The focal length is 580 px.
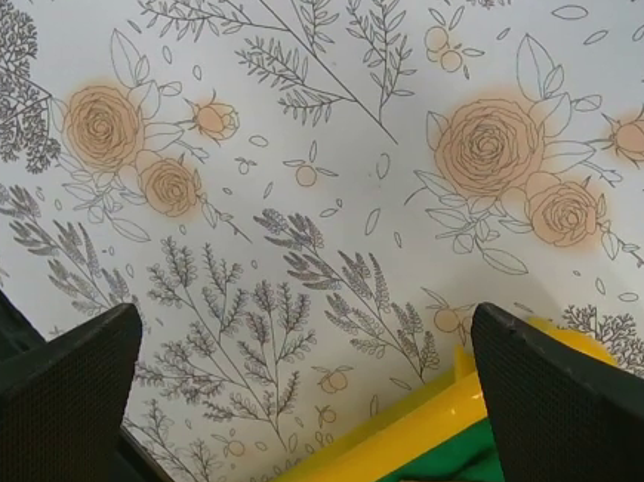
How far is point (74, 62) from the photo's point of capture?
260 millimetres

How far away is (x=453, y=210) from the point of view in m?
0.247

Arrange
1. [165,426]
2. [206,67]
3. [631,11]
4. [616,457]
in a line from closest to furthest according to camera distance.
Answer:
[616,457] < [631,11] < [206,67] < [165,426]

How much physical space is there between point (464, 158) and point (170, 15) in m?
0.138

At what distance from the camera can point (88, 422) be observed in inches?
4.45

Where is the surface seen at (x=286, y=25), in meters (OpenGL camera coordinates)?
(-0.015, 0.089, -0.239)

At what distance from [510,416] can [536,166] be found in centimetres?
14.0

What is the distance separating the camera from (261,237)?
0.266 metres

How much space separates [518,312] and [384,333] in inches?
2.35

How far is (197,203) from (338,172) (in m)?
0.067

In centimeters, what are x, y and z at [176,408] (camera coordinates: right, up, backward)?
(-7.6, -8.8, -30.1)

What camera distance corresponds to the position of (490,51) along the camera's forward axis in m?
0.227

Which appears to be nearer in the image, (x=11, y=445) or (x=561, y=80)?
(x=11, y=445)

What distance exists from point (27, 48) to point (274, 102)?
0.120 metres

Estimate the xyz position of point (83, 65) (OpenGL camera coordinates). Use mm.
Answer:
(-108, 79, -260)

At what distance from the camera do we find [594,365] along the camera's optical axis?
10.1cm

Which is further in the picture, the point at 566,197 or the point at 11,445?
the point at 566,197

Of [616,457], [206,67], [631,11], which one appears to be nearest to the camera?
[616,457]

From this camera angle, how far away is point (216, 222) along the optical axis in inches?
10.57

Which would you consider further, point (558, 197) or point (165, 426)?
point (165, 426)

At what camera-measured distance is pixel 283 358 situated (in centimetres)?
28.1

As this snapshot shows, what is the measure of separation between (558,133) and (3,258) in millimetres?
271

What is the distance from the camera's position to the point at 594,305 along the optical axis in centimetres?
24.7
